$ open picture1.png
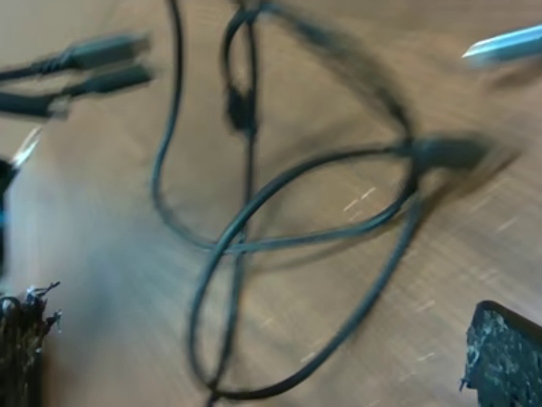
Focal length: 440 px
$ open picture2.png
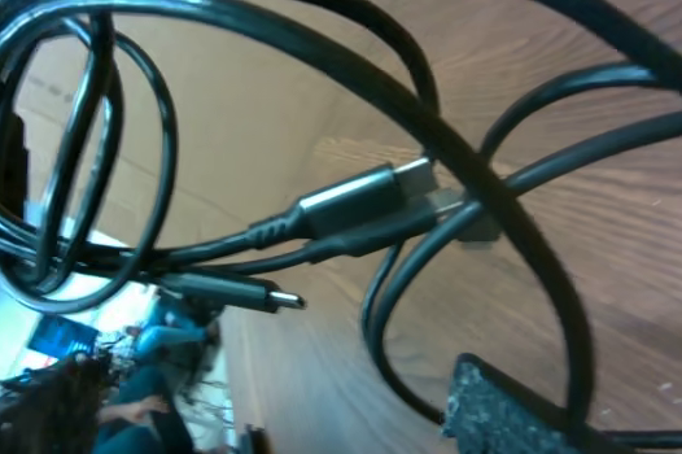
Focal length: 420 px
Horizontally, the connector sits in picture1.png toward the right.
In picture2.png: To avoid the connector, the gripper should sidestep right.
